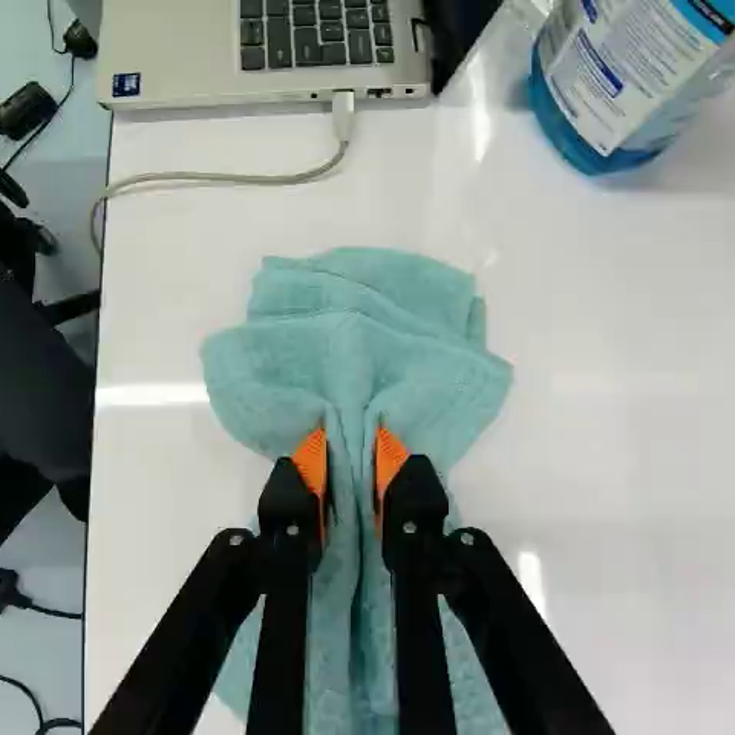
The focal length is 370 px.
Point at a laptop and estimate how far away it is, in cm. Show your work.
Pixel: (170, 52)
Edge pixels: (100, 55), (429, 55)
Apparent size = 429 - 100 = 329 px
Real size ≈ 22.1 cm
Depth = focal length × real size / apparent size = 370 × 22.1 / 329 = 24.9 cm
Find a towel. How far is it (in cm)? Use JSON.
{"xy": [326, 317], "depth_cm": 19.7}
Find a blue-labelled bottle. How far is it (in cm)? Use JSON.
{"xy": [627, 69], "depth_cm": 18.5}
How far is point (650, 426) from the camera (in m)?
0.220
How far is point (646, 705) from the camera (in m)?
0.194
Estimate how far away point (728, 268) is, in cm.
23.9
